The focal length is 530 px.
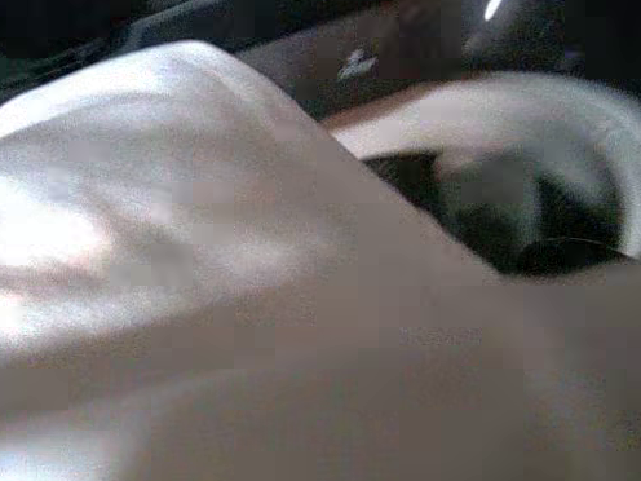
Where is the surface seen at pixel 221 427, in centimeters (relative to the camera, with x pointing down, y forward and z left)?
(1.5, 4.2, 0.8)

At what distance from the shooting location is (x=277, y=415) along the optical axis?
42mm

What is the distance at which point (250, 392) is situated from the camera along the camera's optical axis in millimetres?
44

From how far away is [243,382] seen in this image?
44 mm

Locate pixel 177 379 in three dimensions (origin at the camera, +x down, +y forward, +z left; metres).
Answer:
(0.012, 0.045, 0.012)

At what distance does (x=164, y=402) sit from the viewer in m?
0.043

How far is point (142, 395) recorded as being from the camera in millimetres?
44

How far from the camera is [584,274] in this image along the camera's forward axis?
0.054 metres

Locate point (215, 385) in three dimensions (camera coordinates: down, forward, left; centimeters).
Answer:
(1.2, 4.4, 0.9)

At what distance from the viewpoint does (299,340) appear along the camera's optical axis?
1.93 inches

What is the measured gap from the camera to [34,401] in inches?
1.73

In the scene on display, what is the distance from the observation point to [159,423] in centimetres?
4.2

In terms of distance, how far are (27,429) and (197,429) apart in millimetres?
14
